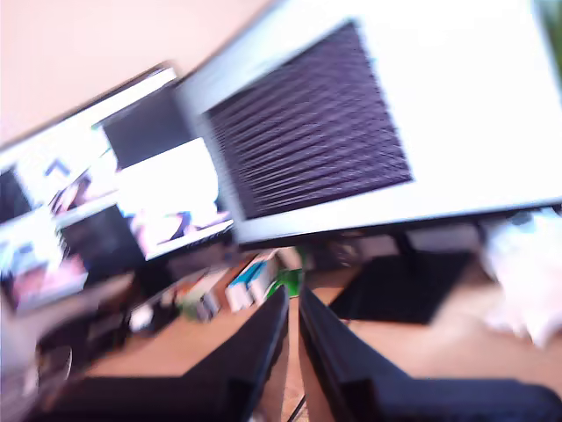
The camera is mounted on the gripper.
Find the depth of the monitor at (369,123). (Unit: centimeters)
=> It's roughly 47.9 cm from the lens.
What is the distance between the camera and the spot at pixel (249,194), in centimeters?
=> Close to 67.6 cm.
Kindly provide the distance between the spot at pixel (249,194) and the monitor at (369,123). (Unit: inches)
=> Just about 10.5 in.
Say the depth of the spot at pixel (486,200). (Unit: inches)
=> Approximately 16.7 in.
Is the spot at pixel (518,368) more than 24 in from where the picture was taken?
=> No
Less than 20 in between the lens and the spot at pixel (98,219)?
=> No
